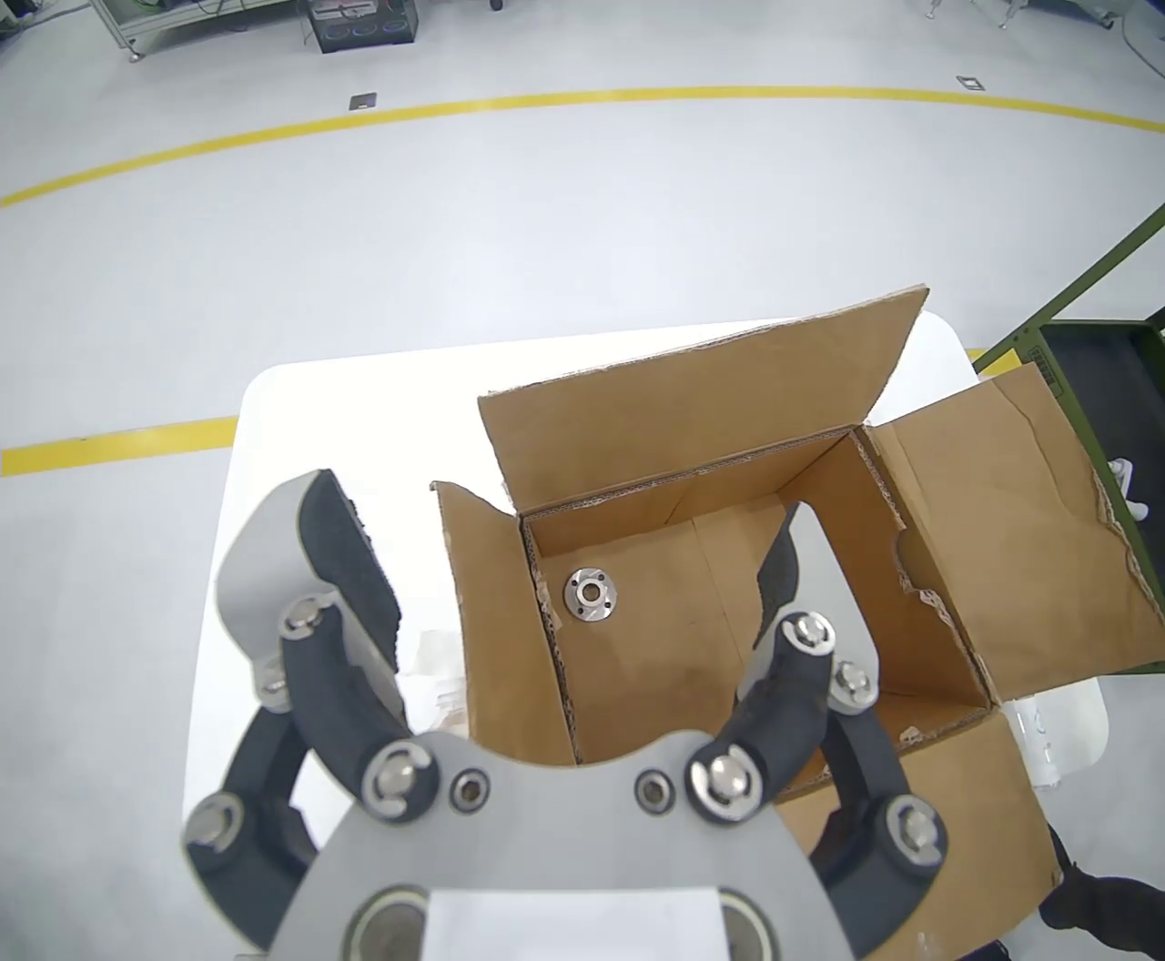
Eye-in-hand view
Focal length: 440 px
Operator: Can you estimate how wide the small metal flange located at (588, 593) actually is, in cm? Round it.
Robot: 6 centimetres
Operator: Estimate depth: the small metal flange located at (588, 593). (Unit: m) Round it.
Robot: 0.47 metres
